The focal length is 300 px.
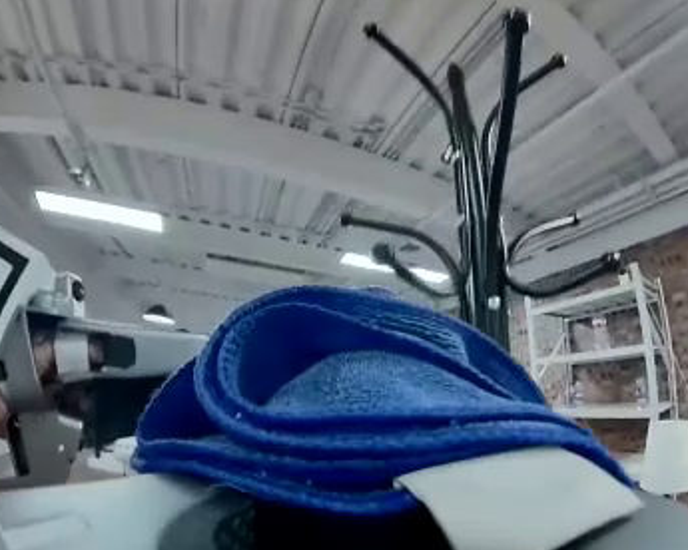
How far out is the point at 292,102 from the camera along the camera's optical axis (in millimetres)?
1813

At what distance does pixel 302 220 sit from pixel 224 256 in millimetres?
1244

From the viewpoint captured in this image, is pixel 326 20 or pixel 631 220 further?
pixel 631 220

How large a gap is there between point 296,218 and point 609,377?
3296 mm

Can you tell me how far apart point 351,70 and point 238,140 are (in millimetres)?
833

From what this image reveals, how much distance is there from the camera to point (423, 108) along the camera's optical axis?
1.753 meters

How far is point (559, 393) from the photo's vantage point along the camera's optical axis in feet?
7.157

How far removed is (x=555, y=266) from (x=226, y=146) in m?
2.985

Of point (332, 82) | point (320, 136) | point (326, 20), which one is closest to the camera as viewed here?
point (326, 20)

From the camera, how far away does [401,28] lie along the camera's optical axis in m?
1.283

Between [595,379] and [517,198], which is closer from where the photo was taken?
[595,379]

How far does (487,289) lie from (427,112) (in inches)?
74.32

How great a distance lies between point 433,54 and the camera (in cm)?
139.0

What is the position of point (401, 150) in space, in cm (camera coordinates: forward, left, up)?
(213.5, -41.4, 93.3)

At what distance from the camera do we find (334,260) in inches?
153.18

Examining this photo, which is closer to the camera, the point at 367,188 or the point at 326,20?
the point at 326,20

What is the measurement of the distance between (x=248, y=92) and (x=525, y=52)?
5.345ft

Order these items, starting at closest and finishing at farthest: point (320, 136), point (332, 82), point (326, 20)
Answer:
1. point (326, 20)
2. point (332, 82)
3. point (320, 136)

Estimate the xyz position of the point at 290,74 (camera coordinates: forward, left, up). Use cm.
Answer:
(161.5, 33.8, 117.7)

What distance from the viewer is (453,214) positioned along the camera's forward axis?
2.282m

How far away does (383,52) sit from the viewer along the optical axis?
4.690ft

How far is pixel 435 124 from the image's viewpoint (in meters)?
1.855

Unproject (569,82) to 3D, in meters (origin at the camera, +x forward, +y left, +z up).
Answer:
(1.315, -1.274, 1.163)
